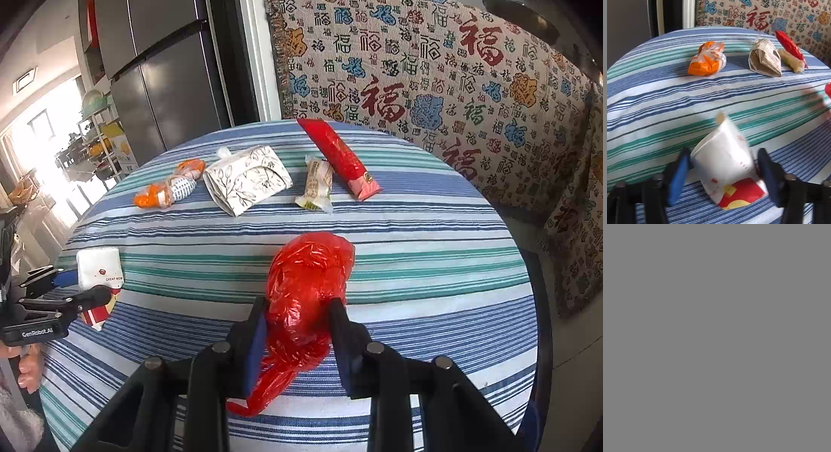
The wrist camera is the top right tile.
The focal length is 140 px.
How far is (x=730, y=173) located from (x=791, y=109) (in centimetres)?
14.2

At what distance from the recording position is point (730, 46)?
0.299 meters

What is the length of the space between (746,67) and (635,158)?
22.6 cm

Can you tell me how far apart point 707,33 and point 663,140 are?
0.337 meters

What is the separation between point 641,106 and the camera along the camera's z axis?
0.160 m

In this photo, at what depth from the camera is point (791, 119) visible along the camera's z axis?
16.9 cm

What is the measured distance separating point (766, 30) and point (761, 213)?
73.5 cm

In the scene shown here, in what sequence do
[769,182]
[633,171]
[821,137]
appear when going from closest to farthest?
1. [769,182]
2. [633,171]
3. [821,137]

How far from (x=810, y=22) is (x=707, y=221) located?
882 millimetres

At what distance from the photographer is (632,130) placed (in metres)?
0.136

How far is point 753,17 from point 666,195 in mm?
718

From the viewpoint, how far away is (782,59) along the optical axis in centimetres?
27.9

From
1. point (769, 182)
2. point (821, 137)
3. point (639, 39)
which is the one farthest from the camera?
point (639, 39)

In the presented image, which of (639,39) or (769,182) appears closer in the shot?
(769,182)

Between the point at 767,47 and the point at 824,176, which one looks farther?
the point at 767,47

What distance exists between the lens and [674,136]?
0.138m

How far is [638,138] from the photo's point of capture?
0.131 metres

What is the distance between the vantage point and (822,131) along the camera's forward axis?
16.1 centimetres

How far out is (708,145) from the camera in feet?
0.314

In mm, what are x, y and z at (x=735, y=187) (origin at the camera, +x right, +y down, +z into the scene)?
(12, 57, 90)

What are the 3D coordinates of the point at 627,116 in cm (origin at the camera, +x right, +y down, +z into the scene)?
(-11.8, 0.5, 14.7)

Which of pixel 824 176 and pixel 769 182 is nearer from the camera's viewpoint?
pixel 769 182

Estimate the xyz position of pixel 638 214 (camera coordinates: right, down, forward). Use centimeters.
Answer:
(-7.7, 9.4, 8.2)
